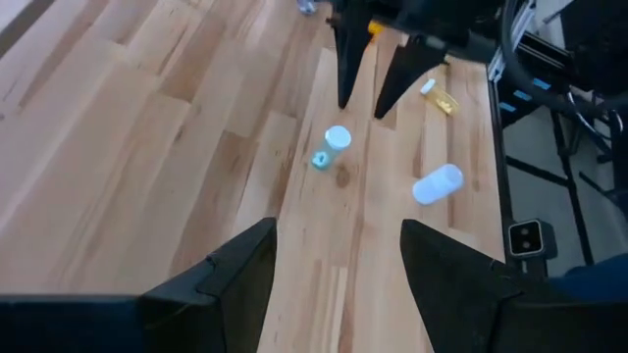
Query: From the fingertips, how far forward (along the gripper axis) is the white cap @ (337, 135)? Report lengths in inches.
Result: 9.5 inches.
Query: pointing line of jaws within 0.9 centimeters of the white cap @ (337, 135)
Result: No.
